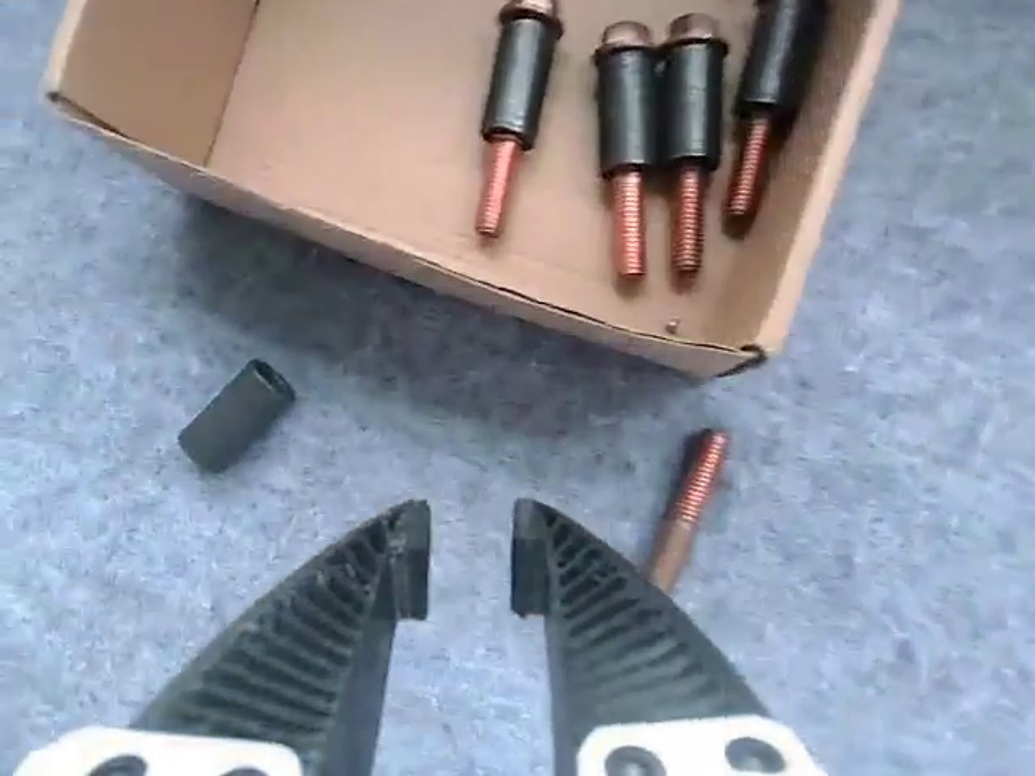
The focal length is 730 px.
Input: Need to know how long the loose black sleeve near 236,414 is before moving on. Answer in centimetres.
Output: 3.8 cm
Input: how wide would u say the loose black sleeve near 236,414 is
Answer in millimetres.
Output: 20 mm
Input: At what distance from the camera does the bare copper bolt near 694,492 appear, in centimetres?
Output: 21.5 cm
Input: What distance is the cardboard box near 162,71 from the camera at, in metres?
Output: 0.217 m
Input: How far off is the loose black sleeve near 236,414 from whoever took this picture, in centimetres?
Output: 23.0 cm
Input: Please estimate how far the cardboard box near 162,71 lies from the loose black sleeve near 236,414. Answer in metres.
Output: 0.104 m
